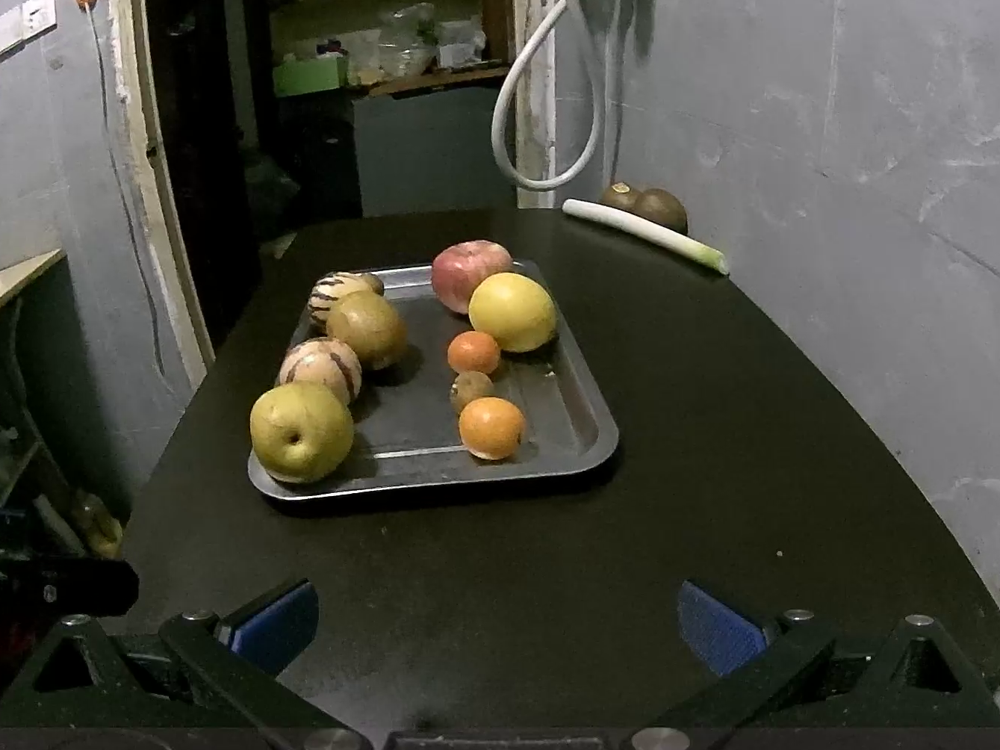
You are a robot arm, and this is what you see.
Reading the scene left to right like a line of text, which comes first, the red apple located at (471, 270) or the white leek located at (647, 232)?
The red apple.
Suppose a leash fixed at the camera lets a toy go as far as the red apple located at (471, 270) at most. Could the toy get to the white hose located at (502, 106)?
No.
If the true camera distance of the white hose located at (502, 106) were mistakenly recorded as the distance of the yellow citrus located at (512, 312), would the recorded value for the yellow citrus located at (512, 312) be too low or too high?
Too high.
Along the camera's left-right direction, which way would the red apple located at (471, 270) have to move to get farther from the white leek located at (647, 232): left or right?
Left.
